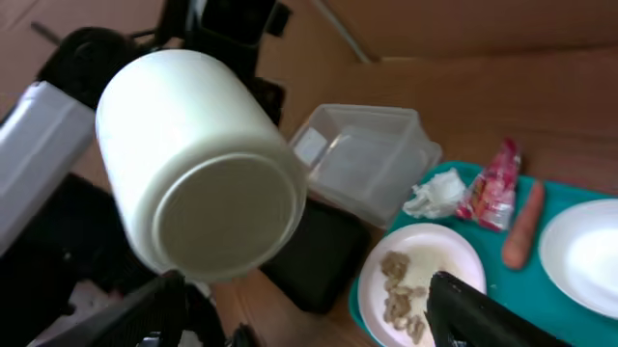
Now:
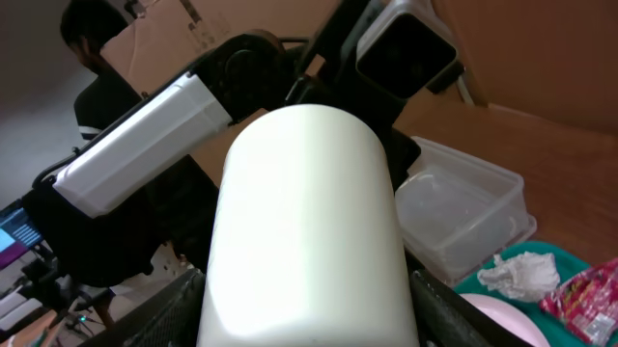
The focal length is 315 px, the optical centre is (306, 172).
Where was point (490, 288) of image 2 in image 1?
[416, 216]
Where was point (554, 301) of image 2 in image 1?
[465, 206]
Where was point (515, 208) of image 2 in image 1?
[418, 140]
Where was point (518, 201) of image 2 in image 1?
[418, 133]
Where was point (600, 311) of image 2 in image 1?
[499, 202]
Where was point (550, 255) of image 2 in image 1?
[453, 169]
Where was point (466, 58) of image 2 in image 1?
[348, 20]
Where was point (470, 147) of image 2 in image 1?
[374, 101]
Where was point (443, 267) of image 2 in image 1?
[374, 212]
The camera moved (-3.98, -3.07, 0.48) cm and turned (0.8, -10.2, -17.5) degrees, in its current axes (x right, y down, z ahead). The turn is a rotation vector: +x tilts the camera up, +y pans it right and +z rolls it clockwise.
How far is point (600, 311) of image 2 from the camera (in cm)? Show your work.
In image 1: (499, 202)
Lens distortion: small
Without the rotation = (499, 202) rotated by (-0.8, 10.2, 17.5) degrees = (564, 285)
Shift in x = 564 - 600 = -36 px
Pixels from centre = 564 - 306 = 258 px
Depth = (focal length * move right - pixels from centre * move ahead) / shift = (315 * (-3.98) - 258 * 0.48) / (-36) = (-1253.7 - 123.84) / (-36) = -1377.54 / (-36) = 38.3 cm
